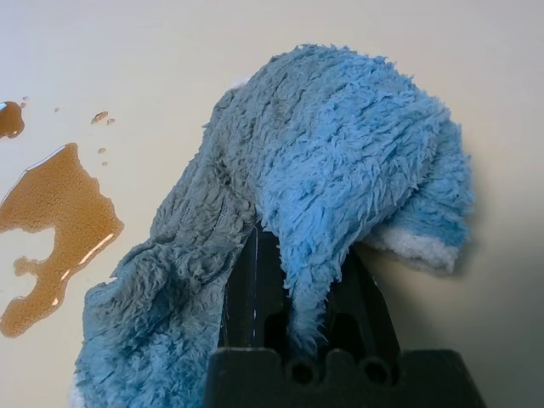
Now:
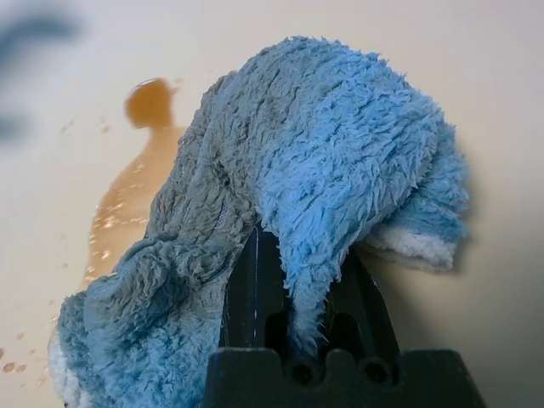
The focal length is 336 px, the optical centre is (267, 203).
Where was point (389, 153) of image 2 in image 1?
moved
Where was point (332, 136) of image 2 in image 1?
moved
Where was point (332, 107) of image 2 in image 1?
moved
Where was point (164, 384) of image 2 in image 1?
moved
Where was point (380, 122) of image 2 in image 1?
moved
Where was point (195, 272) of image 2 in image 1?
moved
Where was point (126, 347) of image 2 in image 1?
moved
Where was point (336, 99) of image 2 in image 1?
moved
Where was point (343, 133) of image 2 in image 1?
moved
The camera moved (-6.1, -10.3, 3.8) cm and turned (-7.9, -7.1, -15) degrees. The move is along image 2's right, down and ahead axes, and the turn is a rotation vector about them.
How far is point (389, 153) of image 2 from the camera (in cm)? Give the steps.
Same point in image 1: it moved, so can't triangulate
Depth by eye: about 8.7 cm
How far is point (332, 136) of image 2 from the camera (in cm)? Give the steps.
Same point in image 1: it moved, so can't triangulate
Depth by eye: about 9.0 cm
